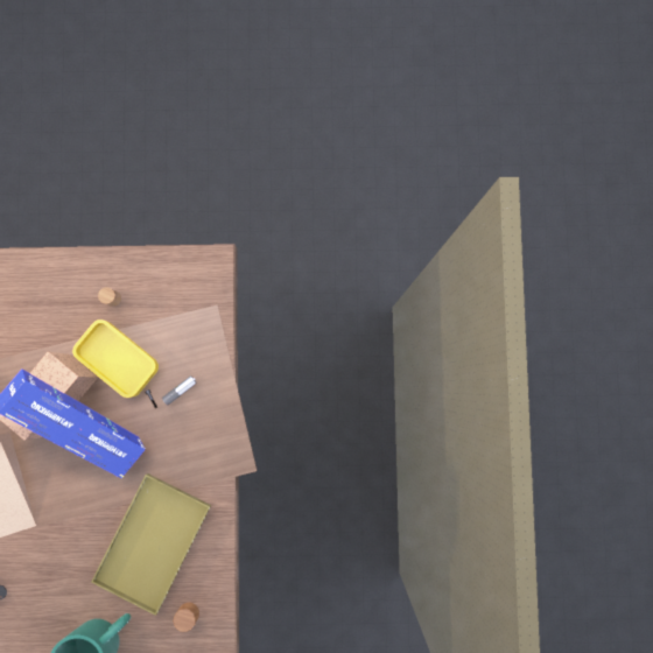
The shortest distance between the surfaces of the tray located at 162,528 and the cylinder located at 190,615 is 2.3cm.
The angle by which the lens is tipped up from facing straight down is 5 degrees.
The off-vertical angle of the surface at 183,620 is 90 degrees.
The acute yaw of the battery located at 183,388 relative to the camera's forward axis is 53 degrees.
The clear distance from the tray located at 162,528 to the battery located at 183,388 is 9.7cm.
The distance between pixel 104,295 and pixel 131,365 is 10.3cm.
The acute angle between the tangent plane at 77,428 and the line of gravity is 52 degrees.
